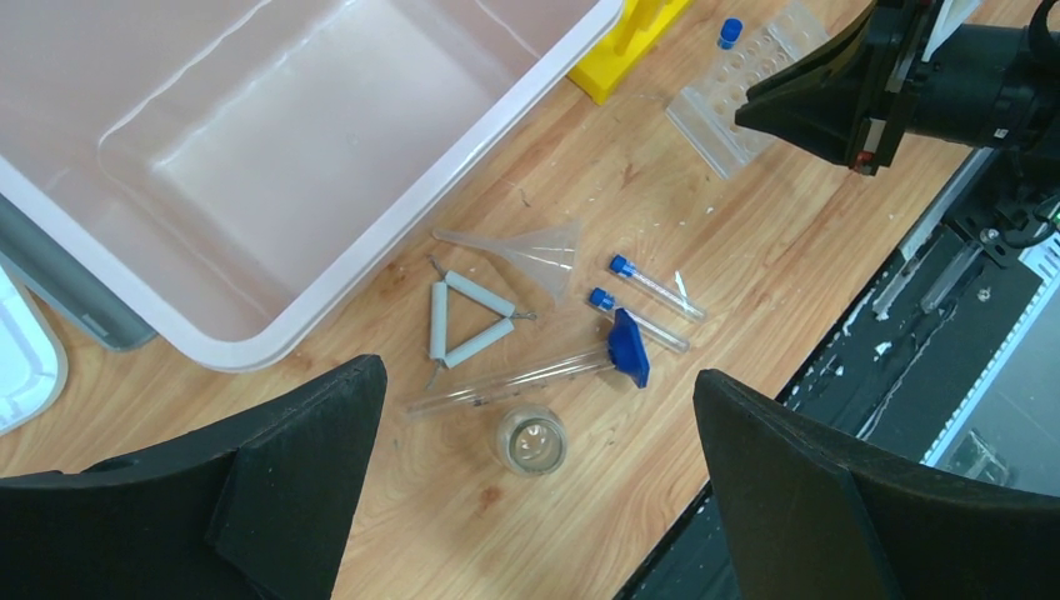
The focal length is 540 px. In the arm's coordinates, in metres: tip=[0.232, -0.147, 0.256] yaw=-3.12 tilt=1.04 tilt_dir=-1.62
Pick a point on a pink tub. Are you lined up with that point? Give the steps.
Pink tub: pixel (420, 208)
Spot straight below the gripper: (499, 385)
Gap right in the picture ≈ -0.045 m
Gap up in the picture ≈ 0.078 m
Picture right, in the arm's axes = (cos(yaw), sin(yaw)) = (cos(-3.12), sin(-3.12)) = (-1.000, -0.022)
Picture up, in the arm's axes = (-sin(yaw), cos(yaw)) = (0.022, -1.000)
Move = gap right × picture right + gap up × picture up = -0.045 × (-1.000, -0.022) + 0.078 × (0.022, -1.000) = (0.047, -0.077) m
Goal = tip + move = (0.232, -0.147) + (0.047, -0.077) = (0.279, -0.224) m
Length of the move = √(0.047² + (-0.077)²) = 0.090 m
Lined up (within 0.02 m)? 0.090 ≥ 0.02, so no
